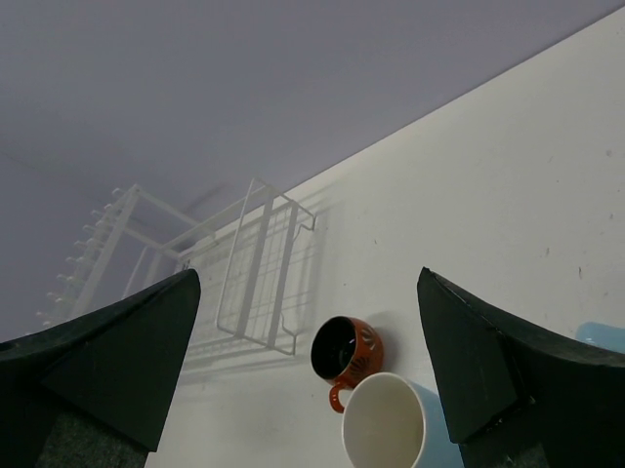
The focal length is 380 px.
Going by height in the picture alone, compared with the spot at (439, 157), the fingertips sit lower.
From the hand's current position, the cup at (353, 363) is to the right.
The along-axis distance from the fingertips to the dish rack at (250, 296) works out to 7.9 inches.
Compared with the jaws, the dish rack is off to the left.
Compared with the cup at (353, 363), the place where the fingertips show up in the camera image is higher.
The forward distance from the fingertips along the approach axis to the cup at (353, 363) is 2.9 inches.
